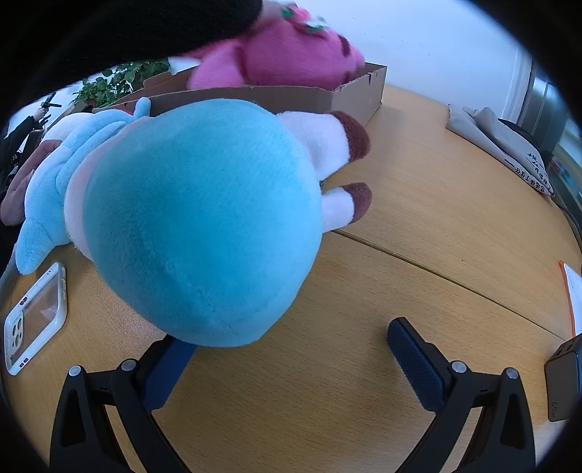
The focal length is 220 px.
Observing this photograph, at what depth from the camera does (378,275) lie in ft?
0.435

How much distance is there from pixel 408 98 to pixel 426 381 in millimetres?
685

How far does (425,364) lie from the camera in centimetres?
6.7

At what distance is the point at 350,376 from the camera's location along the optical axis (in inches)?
3.85

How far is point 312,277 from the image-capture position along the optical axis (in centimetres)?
13.3

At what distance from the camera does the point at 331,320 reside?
4.59 inches

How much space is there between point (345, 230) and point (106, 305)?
0.600ft

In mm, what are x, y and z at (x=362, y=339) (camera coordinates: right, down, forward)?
(37, 47, 109)

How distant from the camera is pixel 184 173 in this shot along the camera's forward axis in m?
0.048

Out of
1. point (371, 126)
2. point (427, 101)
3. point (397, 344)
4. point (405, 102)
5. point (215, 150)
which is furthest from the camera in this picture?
point (427, 101)

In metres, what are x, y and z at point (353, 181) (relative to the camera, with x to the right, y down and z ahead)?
(0.054, -0.063, 0.190)

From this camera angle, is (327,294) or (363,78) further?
(363,78)

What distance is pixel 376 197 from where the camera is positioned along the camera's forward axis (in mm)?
178

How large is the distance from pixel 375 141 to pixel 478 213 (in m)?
0.153

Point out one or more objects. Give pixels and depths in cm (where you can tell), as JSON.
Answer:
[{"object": "pink toy", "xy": [291, 55]}, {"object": "box", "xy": [360, 91]}, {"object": "blue plush toy", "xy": [196, 222], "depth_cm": 5.2}, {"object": "white case", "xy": [36, 320]}, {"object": "black charger", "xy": [564, 378]}]

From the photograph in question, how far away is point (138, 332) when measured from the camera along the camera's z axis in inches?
4.24

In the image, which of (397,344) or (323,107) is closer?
(397,344)

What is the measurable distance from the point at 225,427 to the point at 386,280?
0.125 meters
